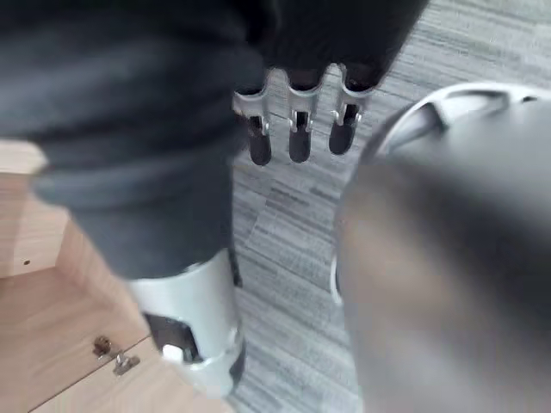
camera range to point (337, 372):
0.573 m
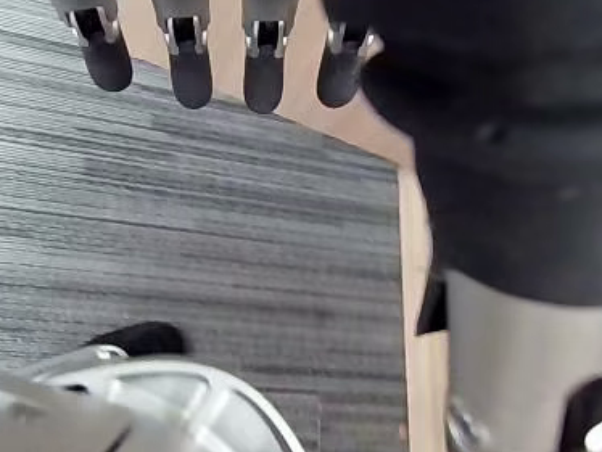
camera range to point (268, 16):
0.141 m
